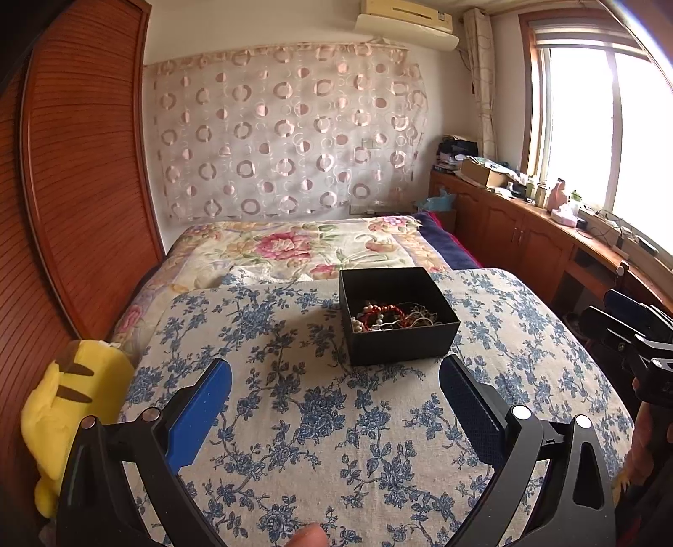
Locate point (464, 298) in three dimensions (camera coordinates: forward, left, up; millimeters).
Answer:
(403, -218, -21)

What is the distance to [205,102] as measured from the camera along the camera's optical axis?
1438 mm

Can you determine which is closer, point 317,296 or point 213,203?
point 317,296

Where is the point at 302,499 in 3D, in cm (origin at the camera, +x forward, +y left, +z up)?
(16.4, 2.9, -18.2)

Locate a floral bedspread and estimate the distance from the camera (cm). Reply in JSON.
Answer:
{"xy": [303, 248], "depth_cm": 119.2}

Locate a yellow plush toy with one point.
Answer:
(71, 412)

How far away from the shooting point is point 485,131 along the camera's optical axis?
1592mm

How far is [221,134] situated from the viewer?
1.623 metres

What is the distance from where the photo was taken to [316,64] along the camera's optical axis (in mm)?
1450

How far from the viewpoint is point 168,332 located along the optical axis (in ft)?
1.075

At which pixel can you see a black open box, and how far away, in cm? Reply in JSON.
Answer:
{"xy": [400, 336], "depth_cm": 27.1}

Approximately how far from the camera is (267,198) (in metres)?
2.001

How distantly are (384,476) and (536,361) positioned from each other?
10.59 inches

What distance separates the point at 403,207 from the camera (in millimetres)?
2203

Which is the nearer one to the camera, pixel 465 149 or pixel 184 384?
pixel 184 384

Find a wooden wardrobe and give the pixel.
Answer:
[84, 168]

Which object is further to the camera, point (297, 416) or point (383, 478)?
point (297, 416)

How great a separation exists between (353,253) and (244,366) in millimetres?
926

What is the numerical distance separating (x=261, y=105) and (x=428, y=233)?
1560mm

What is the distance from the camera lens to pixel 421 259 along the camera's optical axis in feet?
3.659

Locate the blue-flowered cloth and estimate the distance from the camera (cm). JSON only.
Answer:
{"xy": [316, 420], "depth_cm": 23.5}

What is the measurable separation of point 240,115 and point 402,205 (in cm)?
158.5
